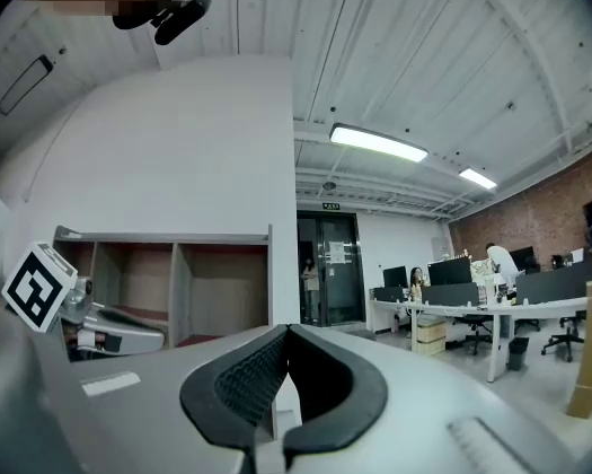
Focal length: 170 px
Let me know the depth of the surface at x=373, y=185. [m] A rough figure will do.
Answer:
approx. 2.8m
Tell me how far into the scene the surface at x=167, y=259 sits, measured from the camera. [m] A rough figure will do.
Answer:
approx. 0.5m
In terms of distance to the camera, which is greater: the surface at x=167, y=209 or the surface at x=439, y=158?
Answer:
the surface at x=439, y=158
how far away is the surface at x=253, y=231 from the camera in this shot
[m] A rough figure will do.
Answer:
approx. 0.6m
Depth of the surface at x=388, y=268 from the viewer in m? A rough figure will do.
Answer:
approx. 3.6m
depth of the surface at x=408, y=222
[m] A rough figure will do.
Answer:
approx. 4.0m
